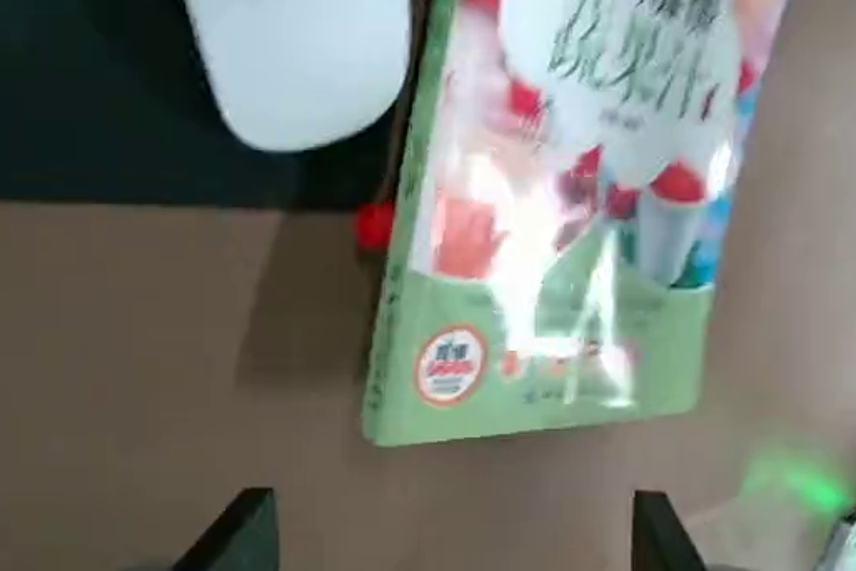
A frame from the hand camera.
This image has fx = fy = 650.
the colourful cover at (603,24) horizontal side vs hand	right
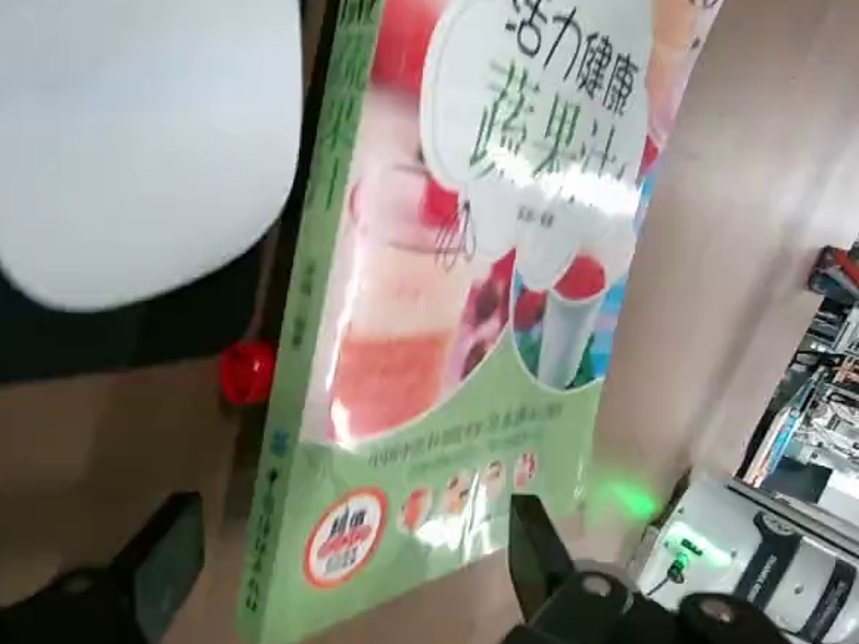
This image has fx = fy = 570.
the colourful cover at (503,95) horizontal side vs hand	right
